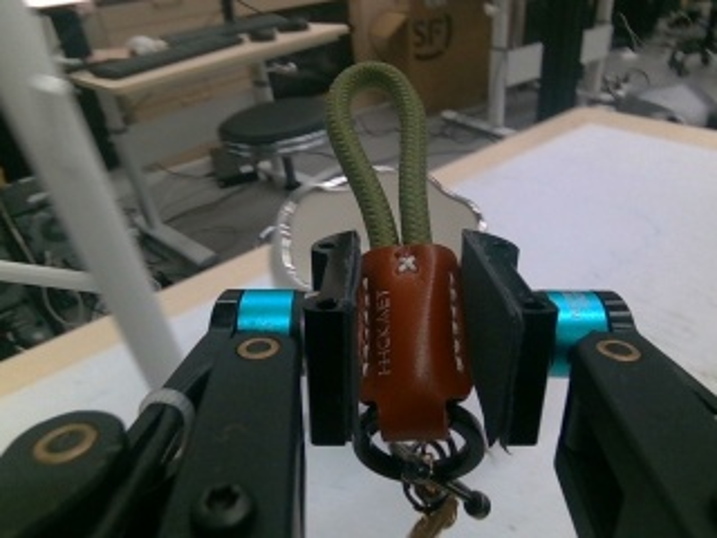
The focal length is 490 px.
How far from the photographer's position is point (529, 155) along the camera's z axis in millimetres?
581

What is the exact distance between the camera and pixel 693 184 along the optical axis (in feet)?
1.593

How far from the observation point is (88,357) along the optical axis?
363mm

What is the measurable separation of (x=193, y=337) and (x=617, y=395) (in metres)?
0.348

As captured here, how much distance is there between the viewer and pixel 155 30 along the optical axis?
79.00 inches

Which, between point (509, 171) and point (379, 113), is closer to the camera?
point (509, 171)

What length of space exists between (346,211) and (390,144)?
223.8cm

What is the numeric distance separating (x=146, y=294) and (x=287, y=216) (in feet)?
0.352

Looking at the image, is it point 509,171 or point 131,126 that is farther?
point 131,126

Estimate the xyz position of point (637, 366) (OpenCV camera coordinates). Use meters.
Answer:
(0.039, 0.013, 0.066)

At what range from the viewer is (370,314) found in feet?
0.298

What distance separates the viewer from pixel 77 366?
356 millimetres

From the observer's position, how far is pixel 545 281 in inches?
14.90

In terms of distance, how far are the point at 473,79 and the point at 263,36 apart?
1.518 meters

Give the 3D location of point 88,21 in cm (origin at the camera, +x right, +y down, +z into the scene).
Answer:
(-87.1, -80.0, 157.5)

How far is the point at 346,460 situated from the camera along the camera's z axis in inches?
10.56

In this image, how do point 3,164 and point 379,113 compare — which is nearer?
point 3,164

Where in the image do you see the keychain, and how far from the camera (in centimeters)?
(404, 337), 8.6 centimeters
